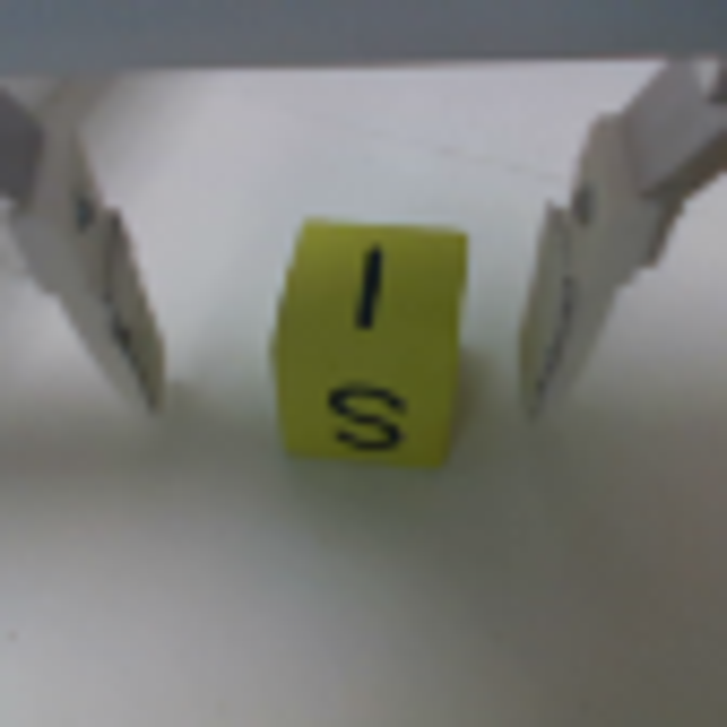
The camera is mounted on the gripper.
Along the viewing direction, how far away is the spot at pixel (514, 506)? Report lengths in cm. 17.3
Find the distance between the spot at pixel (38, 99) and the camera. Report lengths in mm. 247
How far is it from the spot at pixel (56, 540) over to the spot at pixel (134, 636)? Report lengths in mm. 25
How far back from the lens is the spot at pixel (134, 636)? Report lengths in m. 0.158
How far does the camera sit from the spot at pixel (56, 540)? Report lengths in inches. 6.7
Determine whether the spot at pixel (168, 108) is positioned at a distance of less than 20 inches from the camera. yes
